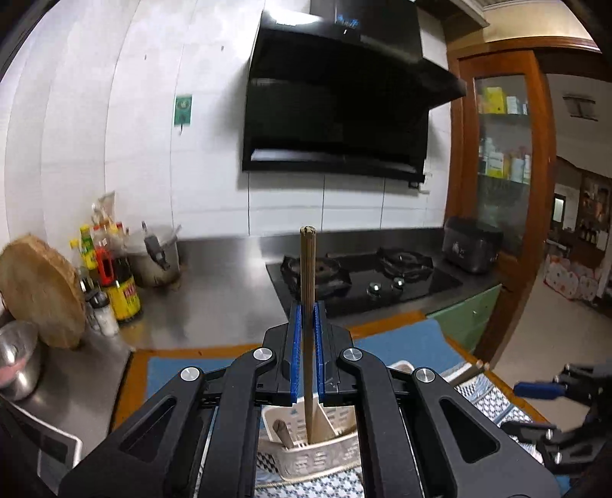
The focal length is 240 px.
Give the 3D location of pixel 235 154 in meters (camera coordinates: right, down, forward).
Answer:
(-0.291, -0.369, 0.856)

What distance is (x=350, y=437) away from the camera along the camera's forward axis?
0.175 meters

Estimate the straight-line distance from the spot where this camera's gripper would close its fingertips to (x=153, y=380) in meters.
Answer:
0.421

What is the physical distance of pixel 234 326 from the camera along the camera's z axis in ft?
1.893

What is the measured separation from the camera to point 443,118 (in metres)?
1.101

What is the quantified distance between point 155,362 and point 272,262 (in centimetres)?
67.5

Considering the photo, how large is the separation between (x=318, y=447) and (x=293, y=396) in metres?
0.175

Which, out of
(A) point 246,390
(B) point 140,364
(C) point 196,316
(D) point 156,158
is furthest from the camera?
(D) point 156,158

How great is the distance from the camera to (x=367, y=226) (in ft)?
3.792

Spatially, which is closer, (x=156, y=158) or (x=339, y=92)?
(x=156, y=158)

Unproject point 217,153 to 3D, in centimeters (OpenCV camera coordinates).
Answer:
(-35.9, -37.1, 83.2)

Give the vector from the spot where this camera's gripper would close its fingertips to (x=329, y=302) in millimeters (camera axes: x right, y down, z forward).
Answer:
(64, 135, 597)

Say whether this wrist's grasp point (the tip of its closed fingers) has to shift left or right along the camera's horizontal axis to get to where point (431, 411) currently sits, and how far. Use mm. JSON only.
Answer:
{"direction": "right", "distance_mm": 35}

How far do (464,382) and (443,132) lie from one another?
134.2 cm

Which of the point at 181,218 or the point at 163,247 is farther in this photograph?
the point at 181,218

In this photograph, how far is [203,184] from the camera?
2.795 feet

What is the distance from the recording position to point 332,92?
2.623ft

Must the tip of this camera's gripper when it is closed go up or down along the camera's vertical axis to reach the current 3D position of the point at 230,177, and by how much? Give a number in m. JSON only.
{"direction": "up", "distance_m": 0.314}

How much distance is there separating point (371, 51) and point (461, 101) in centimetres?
87.8

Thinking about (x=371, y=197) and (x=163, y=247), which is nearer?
(x=163, y=247)

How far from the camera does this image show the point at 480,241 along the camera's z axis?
0.865m

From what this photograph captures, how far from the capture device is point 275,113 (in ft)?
2.550

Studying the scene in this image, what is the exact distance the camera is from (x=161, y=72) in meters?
0.622

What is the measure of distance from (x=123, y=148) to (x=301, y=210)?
84.4 cm

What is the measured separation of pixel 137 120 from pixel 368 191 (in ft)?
3.630

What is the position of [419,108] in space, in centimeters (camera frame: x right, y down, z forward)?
(54.9, -69.5, 93.3)

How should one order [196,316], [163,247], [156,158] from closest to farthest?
[196,316], [163,247], [156,158]
